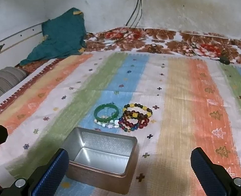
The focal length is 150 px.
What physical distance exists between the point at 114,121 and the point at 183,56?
0.59 m

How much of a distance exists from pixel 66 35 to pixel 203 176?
3.905 feet

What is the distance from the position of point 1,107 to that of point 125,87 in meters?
0.56

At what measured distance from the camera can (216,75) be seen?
0.60 metres

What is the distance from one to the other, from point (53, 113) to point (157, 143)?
0.34 m

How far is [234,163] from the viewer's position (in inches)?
10.16

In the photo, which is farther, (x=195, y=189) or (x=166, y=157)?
(x=166, y=157)

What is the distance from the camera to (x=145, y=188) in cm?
25.1

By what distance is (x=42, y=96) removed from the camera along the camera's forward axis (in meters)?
0.57

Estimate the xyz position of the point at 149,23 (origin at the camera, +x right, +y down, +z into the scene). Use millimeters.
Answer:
(208, -551, 1036)

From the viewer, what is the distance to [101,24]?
1.15 m

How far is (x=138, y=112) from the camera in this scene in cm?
43.9

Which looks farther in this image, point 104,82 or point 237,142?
point 104,82

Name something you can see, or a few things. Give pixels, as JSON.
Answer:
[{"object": "green bangle", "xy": [107, 110]}, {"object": "white bead bracelet", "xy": [107, 124]}]

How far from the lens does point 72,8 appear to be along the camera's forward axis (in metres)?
1.12

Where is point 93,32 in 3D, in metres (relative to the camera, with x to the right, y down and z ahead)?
(-0.230, -0.552, 1.204)

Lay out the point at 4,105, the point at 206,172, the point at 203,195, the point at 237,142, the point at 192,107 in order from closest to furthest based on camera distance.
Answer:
the point at 206,172, the point at 203,195, the point at 237,142, the point at 192,107, the point at 4,105

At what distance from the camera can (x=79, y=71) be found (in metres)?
0.72
